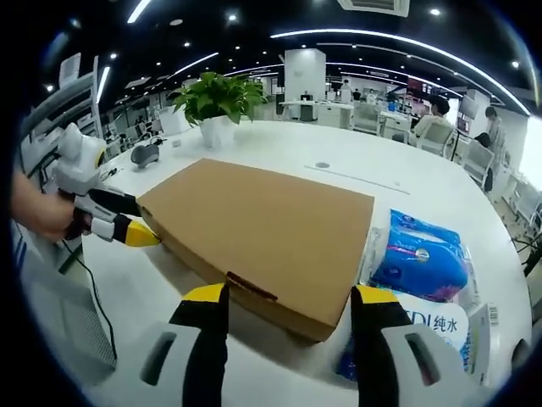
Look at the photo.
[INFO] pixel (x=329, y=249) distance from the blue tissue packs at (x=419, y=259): 126mm.
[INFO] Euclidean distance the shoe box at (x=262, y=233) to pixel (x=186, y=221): 81mm.
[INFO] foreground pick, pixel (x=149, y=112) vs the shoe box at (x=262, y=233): The shoe box at (x=262, y=233).
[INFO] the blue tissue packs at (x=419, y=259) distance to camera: 154mm.
